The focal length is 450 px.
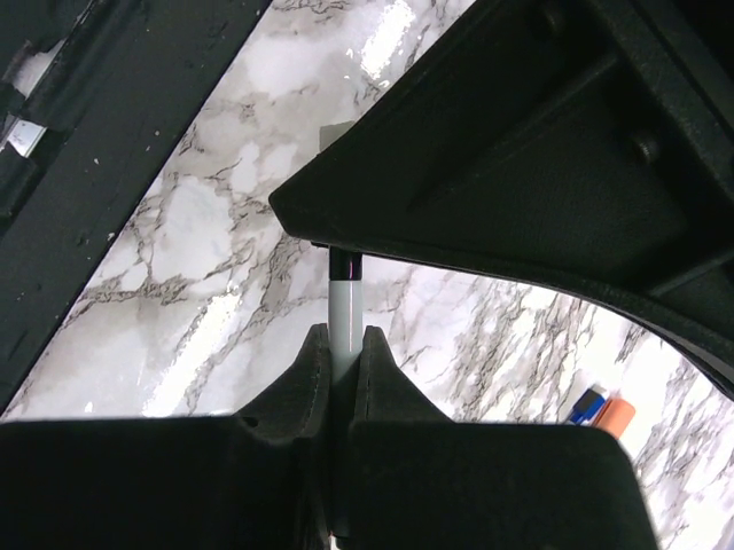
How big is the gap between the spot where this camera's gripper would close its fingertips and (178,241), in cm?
13.7

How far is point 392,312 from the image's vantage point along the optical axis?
29.7 cm

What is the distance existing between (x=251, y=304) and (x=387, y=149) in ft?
0.595

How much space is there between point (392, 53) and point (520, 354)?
0.232m

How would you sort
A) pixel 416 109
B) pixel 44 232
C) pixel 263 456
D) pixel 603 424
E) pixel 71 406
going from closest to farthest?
pixel 263 456
pixel 416 109
pixel 44 232
pixel 71 406
pixel 603 424

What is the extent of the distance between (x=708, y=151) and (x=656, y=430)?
459mm

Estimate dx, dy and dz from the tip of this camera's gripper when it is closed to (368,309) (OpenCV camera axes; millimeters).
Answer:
(5, 1, 141)

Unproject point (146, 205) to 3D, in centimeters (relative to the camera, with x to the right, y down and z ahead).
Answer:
(-11.5, -3.7, 23.0)

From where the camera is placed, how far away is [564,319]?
0.356 m

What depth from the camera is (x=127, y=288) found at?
23.5cm

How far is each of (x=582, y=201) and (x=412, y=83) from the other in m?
0.042

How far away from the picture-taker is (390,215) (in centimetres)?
10.3

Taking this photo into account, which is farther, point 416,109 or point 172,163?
point 172,163

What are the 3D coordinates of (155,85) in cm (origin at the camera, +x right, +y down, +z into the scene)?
(-10.6, -9.5, 22.0)

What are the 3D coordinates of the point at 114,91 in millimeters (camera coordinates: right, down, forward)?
(-123, -90, 214)

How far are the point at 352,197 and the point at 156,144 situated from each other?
0.166 meters

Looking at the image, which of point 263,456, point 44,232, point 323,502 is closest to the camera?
point 263,456

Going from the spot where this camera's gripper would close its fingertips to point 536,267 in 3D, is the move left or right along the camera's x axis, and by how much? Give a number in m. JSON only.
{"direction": "right", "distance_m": 0.040}

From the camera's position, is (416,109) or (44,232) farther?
(44,232)

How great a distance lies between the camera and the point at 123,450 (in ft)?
0.107

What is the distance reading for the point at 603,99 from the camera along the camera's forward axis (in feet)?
0.273

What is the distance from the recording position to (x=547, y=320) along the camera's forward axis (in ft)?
1.147

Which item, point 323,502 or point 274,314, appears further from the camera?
point 274,314

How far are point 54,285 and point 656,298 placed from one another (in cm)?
25.2

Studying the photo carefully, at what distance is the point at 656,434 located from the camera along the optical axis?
17.12 inches

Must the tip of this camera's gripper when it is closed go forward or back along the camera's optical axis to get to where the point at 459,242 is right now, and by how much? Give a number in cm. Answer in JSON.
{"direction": "back", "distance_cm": 5.1}

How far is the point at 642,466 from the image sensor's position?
17.25 inches
